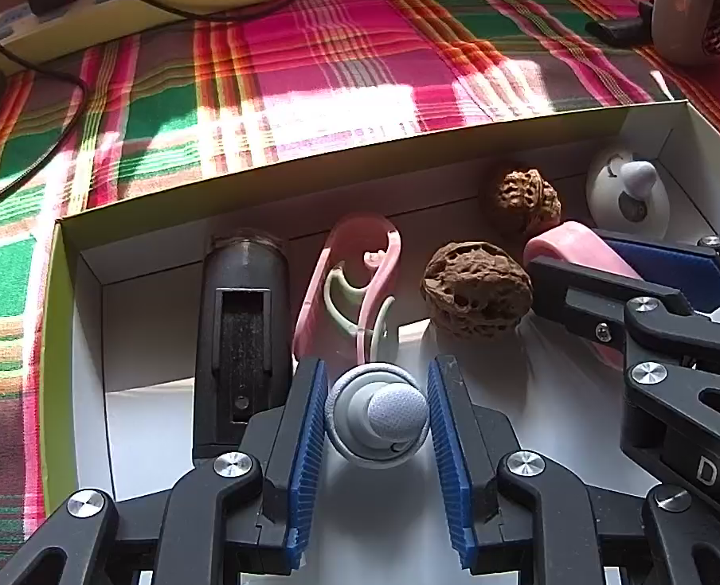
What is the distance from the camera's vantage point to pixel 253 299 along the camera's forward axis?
127 millimetres

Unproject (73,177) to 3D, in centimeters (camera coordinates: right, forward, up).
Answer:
(-12.7, 18.6, 4.8)

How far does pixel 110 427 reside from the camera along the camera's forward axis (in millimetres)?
128

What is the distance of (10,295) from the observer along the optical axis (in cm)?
15.3

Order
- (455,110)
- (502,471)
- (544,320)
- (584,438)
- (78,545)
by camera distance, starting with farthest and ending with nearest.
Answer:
(455,110) → (544,320) → (584,438) → (502,471) → (78,545)

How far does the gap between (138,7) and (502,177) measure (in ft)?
0.827

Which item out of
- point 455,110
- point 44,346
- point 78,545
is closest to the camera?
point 78,545

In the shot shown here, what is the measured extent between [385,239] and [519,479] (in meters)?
0.084

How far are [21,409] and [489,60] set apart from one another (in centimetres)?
25.9

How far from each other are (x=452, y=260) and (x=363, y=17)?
205mm

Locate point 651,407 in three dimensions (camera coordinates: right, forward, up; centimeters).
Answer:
(5.1, 7.4, -2.1)

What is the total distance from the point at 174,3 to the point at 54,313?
0.235 m

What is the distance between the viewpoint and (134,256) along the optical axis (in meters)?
0.146

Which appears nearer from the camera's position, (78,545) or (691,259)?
(78,545)

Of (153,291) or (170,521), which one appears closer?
(170,521)

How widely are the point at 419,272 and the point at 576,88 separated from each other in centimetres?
15.2

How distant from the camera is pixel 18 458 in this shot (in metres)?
0.122

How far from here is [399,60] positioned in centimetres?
23.2

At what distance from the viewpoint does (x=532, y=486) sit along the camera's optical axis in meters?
0.075

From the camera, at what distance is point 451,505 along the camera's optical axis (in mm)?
86

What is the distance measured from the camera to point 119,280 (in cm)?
15.2

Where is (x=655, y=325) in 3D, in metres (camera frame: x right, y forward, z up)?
(0.061, 0.088, -0.008)

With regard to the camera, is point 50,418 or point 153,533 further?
point 50,418
